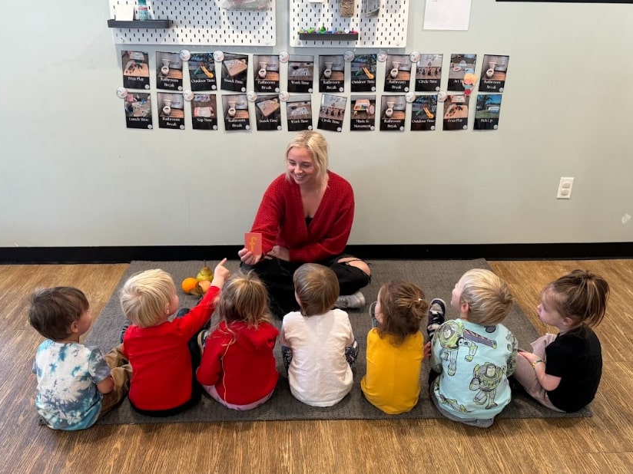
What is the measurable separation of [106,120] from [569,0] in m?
2.52

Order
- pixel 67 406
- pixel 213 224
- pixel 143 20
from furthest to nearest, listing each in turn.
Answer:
pixel 213 224, pixel 143 20, pixel 67 406

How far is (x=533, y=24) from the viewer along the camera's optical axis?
2.50 meters

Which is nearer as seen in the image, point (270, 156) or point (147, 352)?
point (147, 352)

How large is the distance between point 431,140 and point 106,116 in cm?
180

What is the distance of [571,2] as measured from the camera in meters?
2.46

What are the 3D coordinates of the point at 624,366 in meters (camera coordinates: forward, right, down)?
(2.10, 1.36, 0.57)

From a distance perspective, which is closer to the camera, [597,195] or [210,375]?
[210,375]

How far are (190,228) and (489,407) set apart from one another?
1926 mm

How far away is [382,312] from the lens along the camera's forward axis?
168cm

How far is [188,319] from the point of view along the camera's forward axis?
5.67 ft

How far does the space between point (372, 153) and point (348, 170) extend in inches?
6.7

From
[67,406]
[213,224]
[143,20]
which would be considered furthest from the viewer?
[213,224]

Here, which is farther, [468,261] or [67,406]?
[468,261]

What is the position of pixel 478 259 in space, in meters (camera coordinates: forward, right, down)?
(3.02, 1.02, 0.14)

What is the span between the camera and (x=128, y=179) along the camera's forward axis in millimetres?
2735

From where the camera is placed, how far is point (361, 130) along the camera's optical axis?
105 inches

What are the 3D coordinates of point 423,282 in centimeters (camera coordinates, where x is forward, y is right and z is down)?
(275, 62, 26)

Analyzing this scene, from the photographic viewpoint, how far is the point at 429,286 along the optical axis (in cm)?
271

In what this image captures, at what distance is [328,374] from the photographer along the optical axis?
1.79 meters

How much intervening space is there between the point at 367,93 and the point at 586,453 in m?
1.92

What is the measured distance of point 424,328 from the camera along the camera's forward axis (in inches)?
90.8

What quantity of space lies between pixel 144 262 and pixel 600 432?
2467 millimetres
